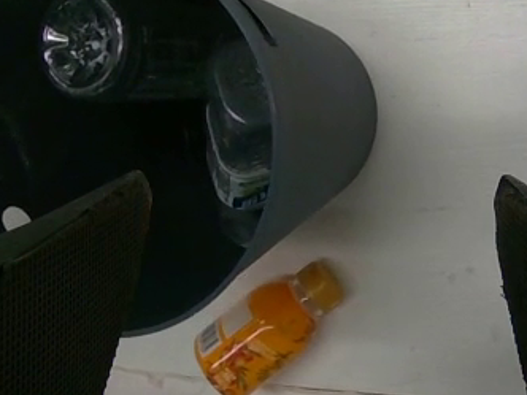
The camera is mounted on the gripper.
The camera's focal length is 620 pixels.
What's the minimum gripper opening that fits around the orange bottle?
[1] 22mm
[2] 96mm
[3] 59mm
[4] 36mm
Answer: [3] 59mm
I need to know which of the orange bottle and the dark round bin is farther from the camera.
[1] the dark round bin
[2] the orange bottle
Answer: [2] the orange bottle
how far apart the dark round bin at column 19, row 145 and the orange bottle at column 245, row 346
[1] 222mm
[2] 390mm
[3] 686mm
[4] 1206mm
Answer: [1] 222mm
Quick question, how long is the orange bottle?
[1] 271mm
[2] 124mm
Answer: [2] 124mm
